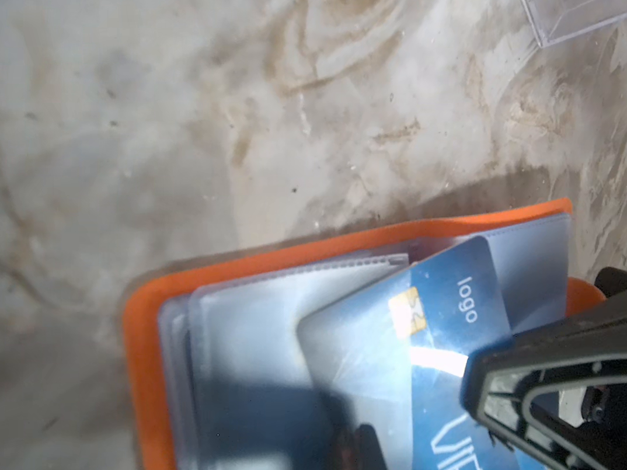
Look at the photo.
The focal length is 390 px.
Q1. You're looking through the wrist camera. How would you move to aim straight at the blue VIP credit card at (460,466) in metres?
A1. Adjust 0.030 m to the right and 0.015 m down.

Q2. So how far away from us is the blue VIP credit card at (460,466) in this picture in metres?
A2. Depth: 0.108 m.

